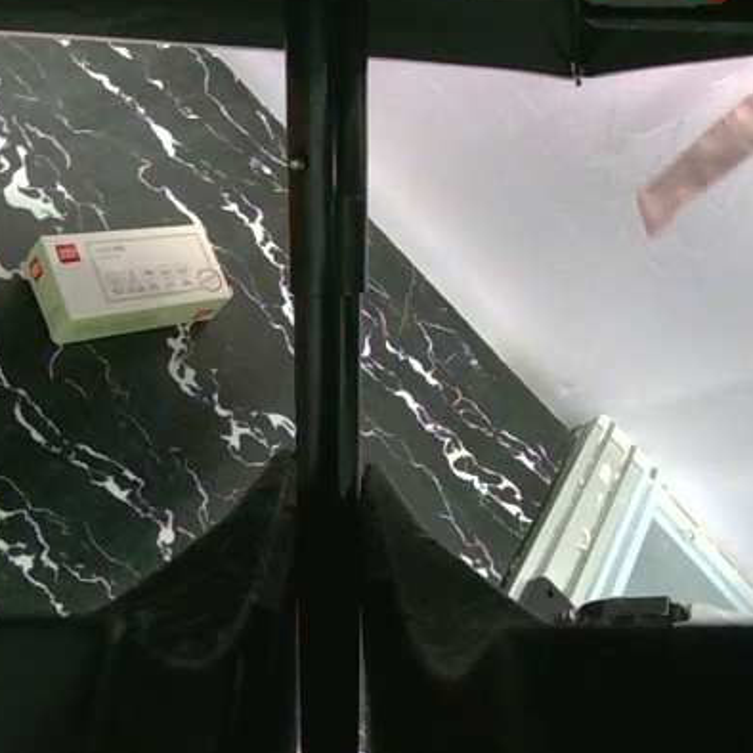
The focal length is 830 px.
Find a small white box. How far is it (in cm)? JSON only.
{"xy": [127, 281], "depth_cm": 49.8}
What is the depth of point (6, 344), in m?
0.477
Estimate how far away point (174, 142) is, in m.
0.617
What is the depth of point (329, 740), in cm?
11.5
